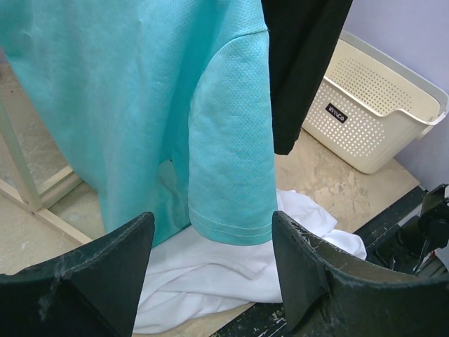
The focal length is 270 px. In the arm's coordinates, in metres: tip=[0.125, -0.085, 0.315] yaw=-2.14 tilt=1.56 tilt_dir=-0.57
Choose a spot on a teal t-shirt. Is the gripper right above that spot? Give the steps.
Teal t-shirt: pixel (140, 105)
Where the gripper would land: (161, 333)
Offset right in the picture ≈ -0.054 m
Offset up in the picture ≈ 0.078 m
Picture right, in the arm's axes = (cos(yaw), sin(yaw)) = (cos(-2.14), sin(-2.14)) = (-0.539, -0.842)
Picture up, in the arm's axes = (-sin(yaw), cos(yaw)) = (0.842, -0.539)
Move = offset right × picture right + offset up × picture up = -0.054 × (-0.539, -0.842) + 0.078 × (0.842, -0.539) = (0.095, 0.003) m
Goal = tip + move = (0.125, -0.085) + (0.095, 0.003) = (0.220, -0.082) m
Length of the move = √(0.095² + 0.003²) = 0.095 m
Lined up (within 0.02 m)? 0.095 ≥ 0.02, so no
